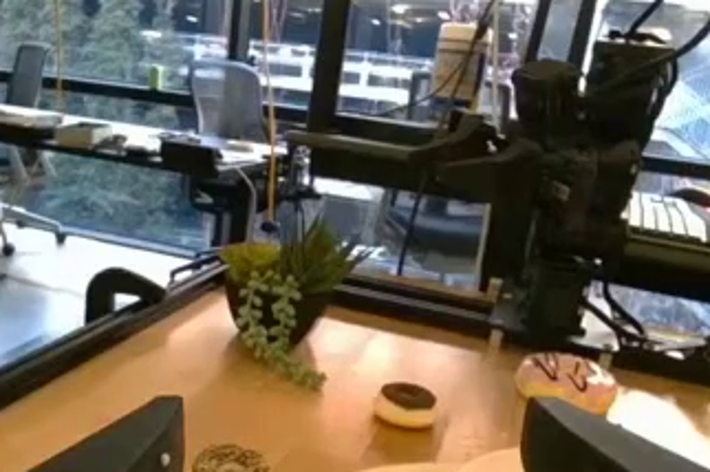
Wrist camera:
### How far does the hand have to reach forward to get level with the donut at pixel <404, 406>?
39.3 centimeters

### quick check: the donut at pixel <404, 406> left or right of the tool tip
Right

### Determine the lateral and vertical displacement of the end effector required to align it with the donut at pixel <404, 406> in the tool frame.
Right by 7.2 centimeters; down by 20.2 centimeters

